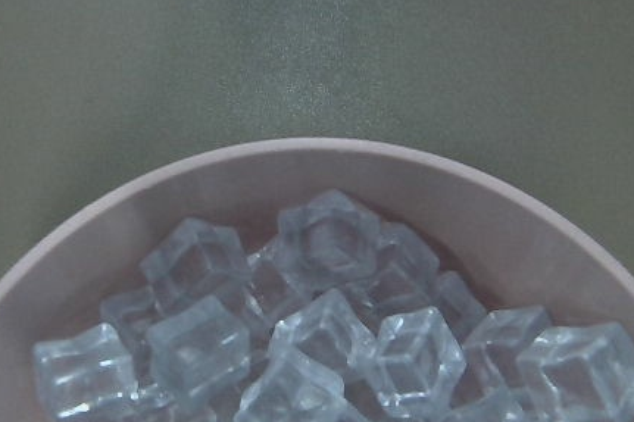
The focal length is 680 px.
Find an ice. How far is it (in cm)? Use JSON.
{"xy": [84, 378], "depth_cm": 19.6}
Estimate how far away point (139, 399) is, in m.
0.20
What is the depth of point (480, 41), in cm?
28.5
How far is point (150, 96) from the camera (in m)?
0.28
